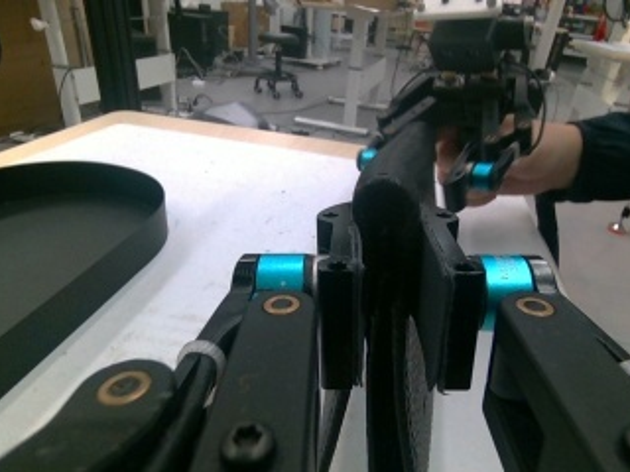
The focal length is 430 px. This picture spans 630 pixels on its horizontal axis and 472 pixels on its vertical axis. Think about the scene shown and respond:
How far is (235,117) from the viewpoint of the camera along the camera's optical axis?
76.53 inches

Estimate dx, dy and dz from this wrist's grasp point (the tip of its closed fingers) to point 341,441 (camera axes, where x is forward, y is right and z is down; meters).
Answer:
(0.080, -0.006, 0.086)

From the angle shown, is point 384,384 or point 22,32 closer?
point 384,384

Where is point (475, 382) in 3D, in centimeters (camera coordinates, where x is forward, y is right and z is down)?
(22.5, 8.7, 7.9)

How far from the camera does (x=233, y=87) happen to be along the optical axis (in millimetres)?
3494

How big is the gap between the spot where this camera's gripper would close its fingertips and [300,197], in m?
0.30

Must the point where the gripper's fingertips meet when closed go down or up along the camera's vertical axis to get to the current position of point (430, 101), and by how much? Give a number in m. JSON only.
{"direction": "up", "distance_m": 0.100}

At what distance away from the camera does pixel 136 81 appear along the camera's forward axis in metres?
1.28

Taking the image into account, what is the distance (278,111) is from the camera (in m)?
2.98

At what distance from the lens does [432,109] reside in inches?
11.24

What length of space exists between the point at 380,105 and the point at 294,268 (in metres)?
3.41

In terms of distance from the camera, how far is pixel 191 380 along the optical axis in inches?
2.50

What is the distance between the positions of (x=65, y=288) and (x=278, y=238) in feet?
0.50

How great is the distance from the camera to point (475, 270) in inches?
3.06

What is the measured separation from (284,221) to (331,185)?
91 millimetres

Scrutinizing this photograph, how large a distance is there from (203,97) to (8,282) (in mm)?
2951

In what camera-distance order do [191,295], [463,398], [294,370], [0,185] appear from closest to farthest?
1. [294,370]
2. [463,398]
3. [191,295]
4. [0,185]

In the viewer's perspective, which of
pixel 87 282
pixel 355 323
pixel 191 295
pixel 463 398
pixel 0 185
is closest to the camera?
pixel 355 323

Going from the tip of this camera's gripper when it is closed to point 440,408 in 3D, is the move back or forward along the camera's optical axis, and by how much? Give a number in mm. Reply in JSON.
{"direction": "forward", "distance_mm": 97}

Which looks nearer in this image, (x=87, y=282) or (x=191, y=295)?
(x=87, y=282)

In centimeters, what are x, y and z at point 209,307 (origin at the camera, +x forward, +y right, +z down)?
(26.8, -6.4, 4.4)

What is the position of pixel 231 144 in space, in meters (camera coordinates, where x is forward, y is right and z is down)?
(0.526, -0.100, -0.111)

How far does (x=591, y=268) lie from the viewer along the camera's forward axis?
1573mm

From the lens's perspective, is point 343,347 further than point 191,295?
No

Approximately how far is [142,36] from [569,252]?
8.439ft

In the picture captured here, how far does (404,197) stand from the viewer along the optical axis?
0.311 feet
